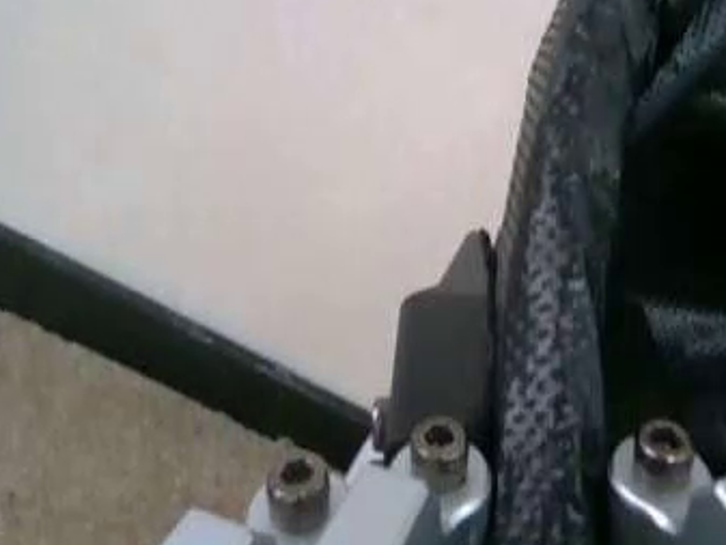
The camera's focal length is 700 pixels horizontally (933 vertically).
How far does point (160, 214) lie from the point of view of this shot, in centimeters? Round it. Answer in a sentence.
Seen from the camera, point (160, 214) lies at a depth of 52 cm.
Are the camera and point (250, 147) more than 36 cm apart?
Yes
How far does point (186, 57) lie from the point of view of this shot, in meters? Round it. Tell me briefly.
The depth of point (186, 57) is 0.46 m.
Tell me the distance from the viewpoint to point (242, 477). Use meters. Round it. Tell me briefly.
The distance from the camera to point (242, 477) is 0.54 m.
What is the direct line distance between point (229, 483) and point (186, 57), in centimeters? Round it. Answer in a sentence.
Taking depth into account, point (229, 483) and point (186, 57) are 23 cm apart.
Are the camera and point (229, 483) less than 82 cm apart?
Yes
